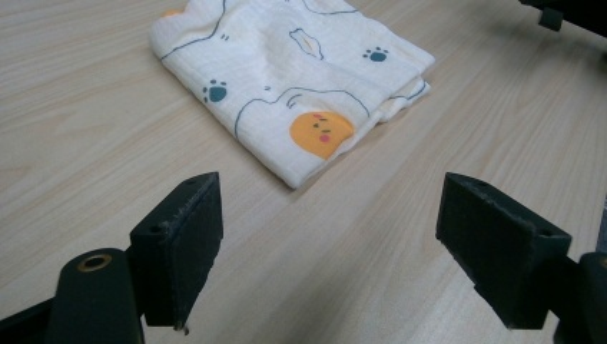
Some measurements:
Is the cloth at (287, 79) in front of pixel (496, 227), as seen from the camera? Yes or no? no
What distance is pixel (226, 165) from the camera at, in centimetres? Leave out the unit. 16.2
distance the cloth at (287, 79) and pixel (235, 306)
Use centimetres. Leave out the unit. 13.0
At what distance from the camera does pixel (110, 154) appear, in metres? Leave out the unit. 0.156
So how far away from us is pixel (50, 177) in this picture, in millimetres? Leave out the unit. 145
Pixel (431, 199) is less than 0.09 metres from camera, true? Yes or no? no
